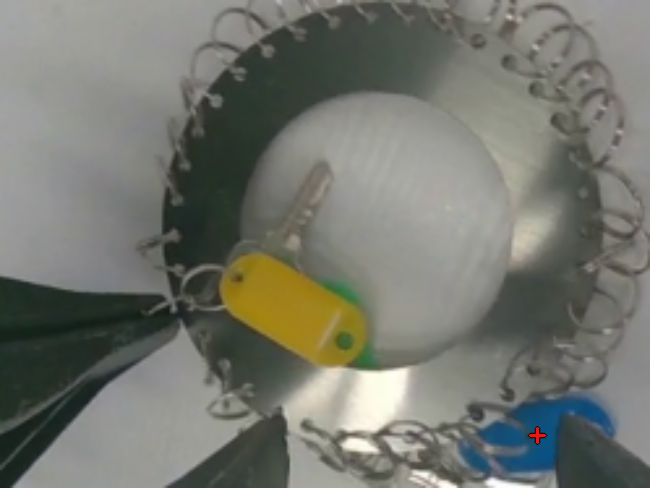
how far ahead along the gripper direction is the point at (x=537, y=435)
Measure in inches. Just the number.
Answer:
2.4
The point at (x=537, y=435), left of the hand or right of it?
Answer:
right
